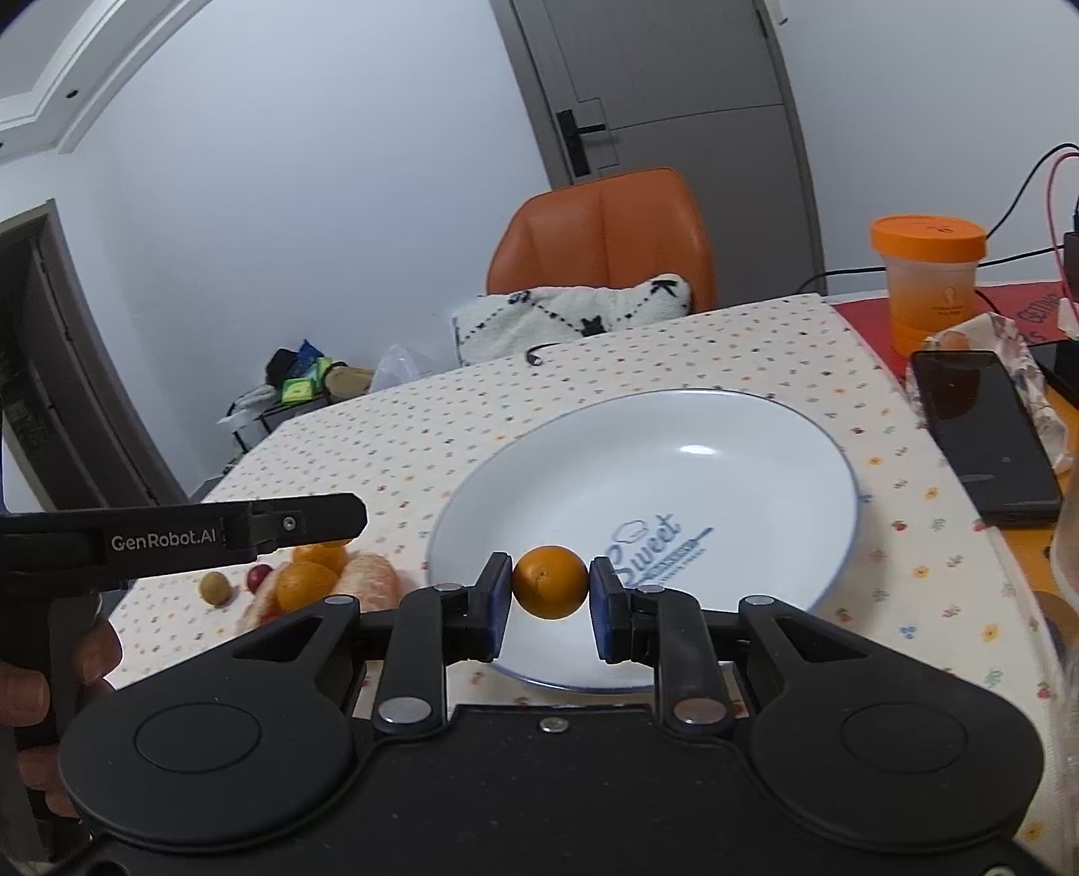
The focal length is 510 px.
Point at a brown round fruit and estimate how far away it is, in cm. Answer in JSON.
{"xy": [548, 576], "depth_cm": 12.6}
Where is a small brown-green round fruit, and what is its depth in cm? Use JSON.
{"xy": [215, 588], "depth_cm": 30.9}
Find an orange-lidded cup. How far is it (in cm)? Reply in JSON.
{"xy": [930, 253], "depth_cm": 26.8}
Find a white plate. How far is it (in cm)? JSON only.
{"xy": [736, 488], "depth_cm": 25.9}
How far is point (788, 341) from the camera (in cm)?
41.2
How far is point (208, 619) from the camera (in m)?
0.302
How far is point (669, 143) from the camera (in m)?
1.413
